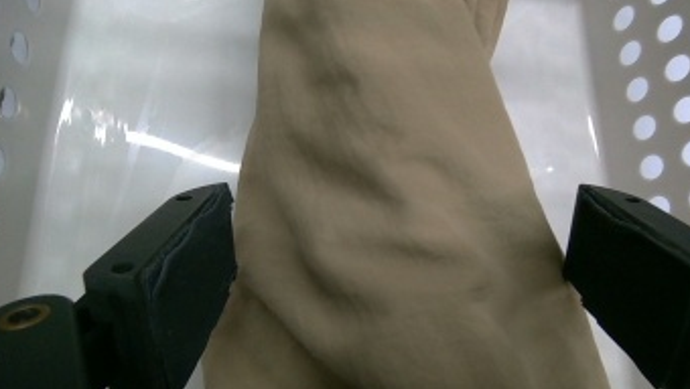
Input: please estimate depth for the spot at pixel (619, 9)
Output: about 0.166m
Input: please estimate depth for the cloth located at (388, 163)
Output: about 0.079m
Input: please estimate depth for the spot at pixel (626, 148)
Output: about 0.160m
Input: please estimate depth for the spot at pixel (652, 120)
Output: about 0.149m
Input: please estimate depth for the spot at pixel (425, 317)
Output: about 0.072m
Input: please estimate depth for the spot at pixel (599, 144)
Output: about 0.171m
